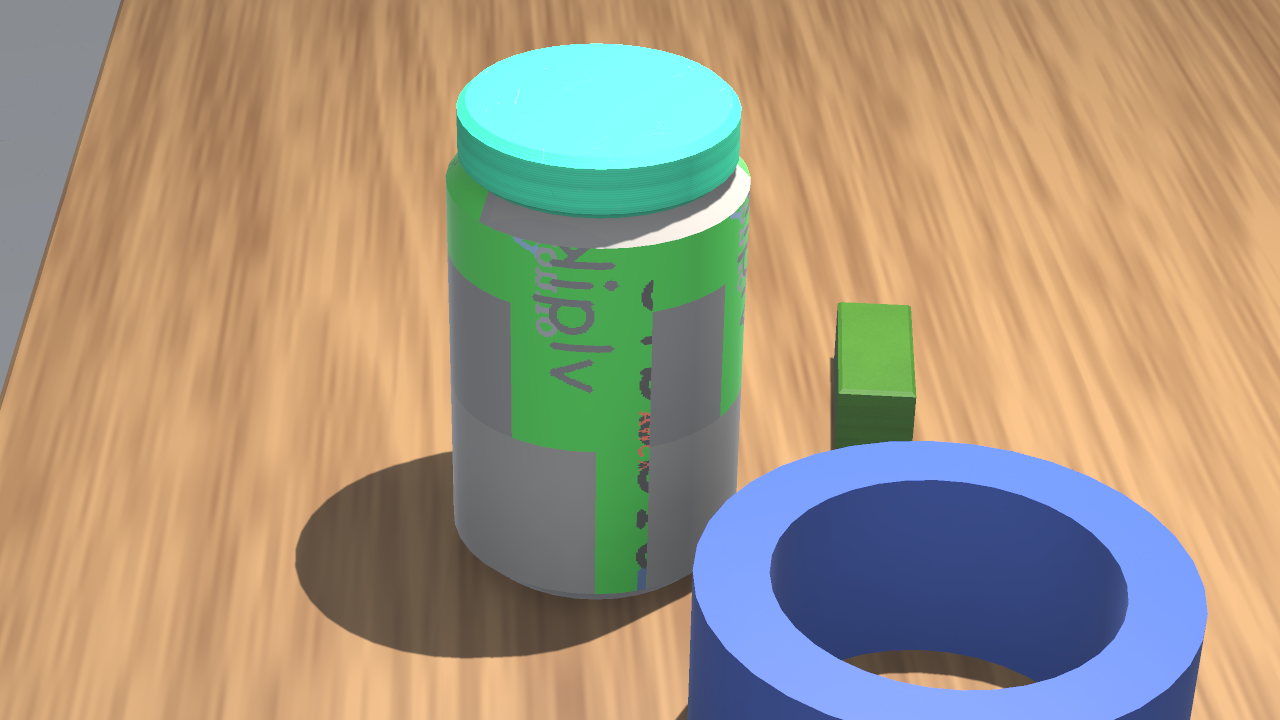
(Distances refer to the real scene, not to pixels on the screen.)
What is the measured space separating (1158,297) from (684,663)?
0.750ft

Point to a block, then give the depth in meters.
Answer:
(873, 374), 0.658 meters

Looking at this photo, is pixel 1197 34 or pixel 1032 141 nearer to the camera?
pixel 1032 141

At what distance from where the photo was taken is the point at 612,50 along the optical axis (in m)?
0.591

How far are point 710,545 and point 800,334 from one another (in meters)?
0.183

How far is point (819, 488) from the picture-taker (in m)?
0.561

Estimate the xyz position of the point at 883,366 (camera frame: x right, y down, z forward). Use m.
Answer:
(0.064, 0.002, 0.662)

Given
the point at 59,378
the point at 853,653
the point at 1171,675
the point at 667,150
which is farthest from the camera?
the point at 59,378

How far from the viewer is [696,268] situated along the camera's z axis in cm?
56.0

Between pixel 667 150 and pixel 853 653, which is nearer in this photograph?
pixel 667 150

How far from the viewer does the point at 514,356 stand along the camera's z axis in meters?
0.568

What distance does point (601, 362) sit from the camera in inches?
22.16

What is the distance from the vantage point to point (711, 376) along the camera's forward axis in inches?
22.81

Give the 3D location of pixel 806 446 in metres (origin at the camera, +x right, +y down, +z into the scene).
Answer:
(0.044, 0.023, 0.665)

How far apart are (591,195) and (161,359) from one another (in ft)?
0.654

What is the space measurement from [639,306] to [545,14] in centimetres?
37.4

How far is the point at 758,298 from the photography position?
733 millimetres

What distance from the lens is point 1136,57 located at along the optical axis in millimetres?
888
